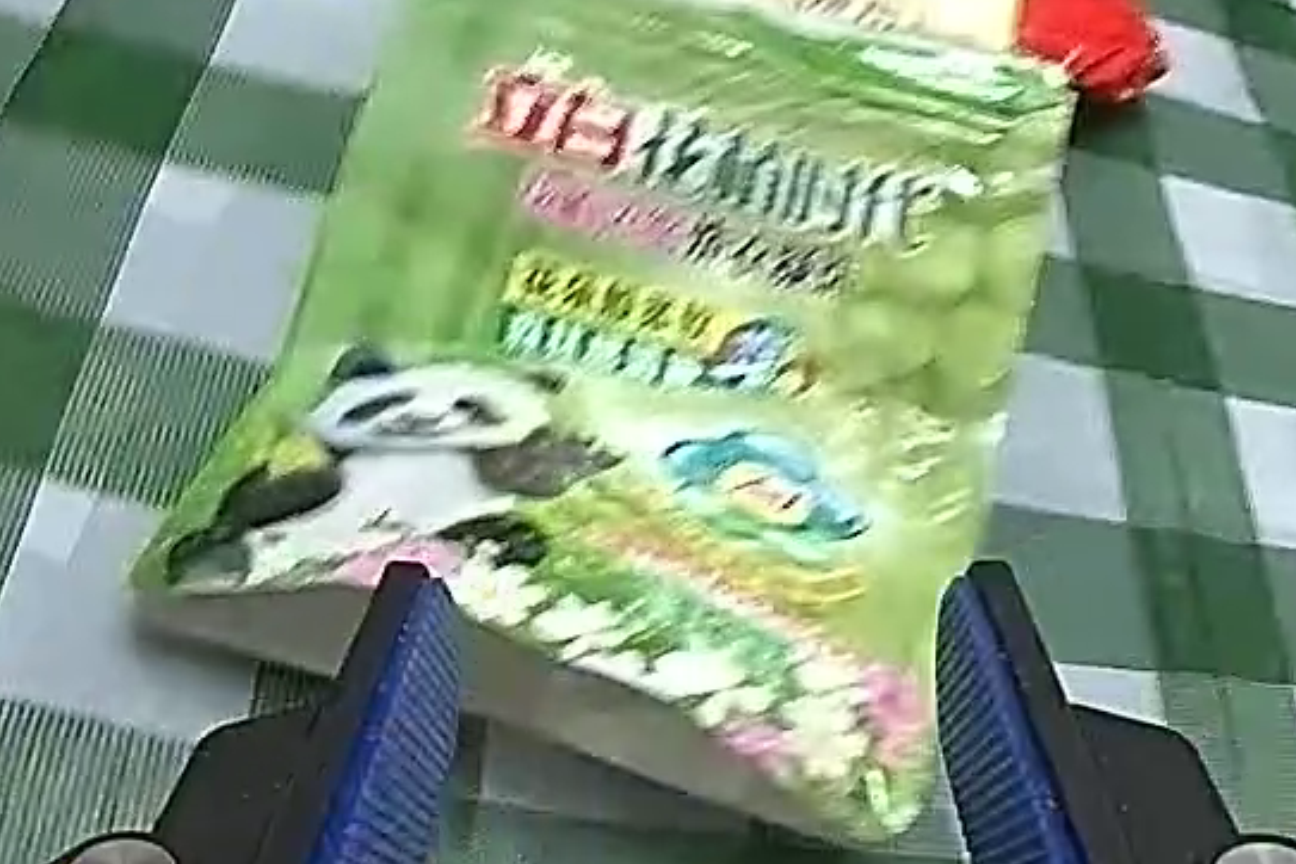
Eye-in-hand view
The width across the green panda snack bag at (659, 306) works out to 3.8 inches.
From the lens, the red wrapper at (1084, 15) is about 11.0 inches away.
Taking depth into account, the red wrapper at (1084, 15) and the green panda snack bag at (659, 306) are 4.9 inches apart.
